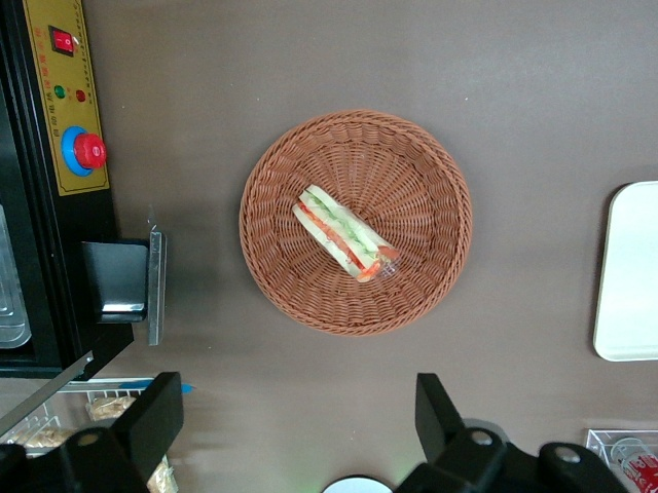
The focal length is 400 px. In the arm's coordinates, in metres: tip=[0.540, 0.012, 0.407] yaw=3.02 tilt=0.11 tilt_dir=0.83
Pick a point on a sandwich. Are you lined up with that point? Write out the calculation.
Sandwich: at (344, 234)
Going straight down, the gripper lands at: (337, 227)
Error right in the image ≈ 0.009 m
Error up in the image ≈ -0.007 m
Image right, in the arm's axes = (cos(yaw), sin(yaw)) = (cos(3.02), sin(3.02)) = (-0.993, 0.121)
Image up, in the arm's axes = (-sin(yaw), cos(yaw)) = (-0.121, -0.993)
Move = error right · image right + error up · image up = 0.009 · (-0.993, 0.121) + (-0.007) · (-0.121, -0.993) = (-0.008, 0.008) m
Target = tip + move = (0.540, 0.012) + (-0.008, 0.008) = (0.532, 0.020) m
Length of the move = √((-0.008)² + 0.008²) = 0.011 m
Lined up (within 0.02 m)? 0.011 < 0.02, so yes
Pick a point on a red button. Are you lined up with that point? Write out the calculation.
Red button: at (87, 151)
Going straight down, the gripper lands at: (337, 227)
Error right in the image ≈ -0.292 m
Error up in the image ≈ 0.091 m
Image right, in the arm's axes = (cos(yaw), sin(yaw)) = (cos(3.02), sin(3.02)) = (-0.993, 0.121)
Image up, in the arm's axes = (-sin(yaw), cos(yaw)) = (-0.121, -0.993)
Move = error right · image right + error up · image up = -0.292 · (-0.993, 0.121) + 0.091 · (-0.121, -0.993) = (0.279, -0.126) m
Target = tip + move = (0.540, 0.012) + (0.279, -0.126) = (0.819, -0.114) m
Length of the move = √(0.279² + (-0.126)²) = 0.306 m
Lined up (within 0.02 m)? 0.306 ≥ 0.02, so no
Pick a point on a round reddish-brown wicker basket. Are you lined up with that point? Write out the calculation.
Round reddish-brown wicker basket: at (411, 154)
Going straight down, the gripper lands at: (337, 227)
Error right in the image ≈ 0.091 m
Error up in the image ≈ 0.082 m
Image right, in the arm's axes = (cos(yaw), sin(yaw)) = (cos(3.02), sin(3.02)) = (-0.993, 0.121)
Image up, in the arm's axes = (-sin(yaw), cos(yaw)) = (-0.121, -0.993)
Move = error right · image right + error up · image up = 0.091 · (-0.993, 0.121) + 0.082 · (-0.121, -0.993) = (-0.100, -0.070) m
Target = tip + move = (0.540, 0.012) + (-0.100, -0.070) = (0.440, -0.058) m
Length of the move = √((-0.100)² + (-0.070)²) = 0.122 m
Lined up (within 0.02 m)? 0.122 ≥ 0.02, so no
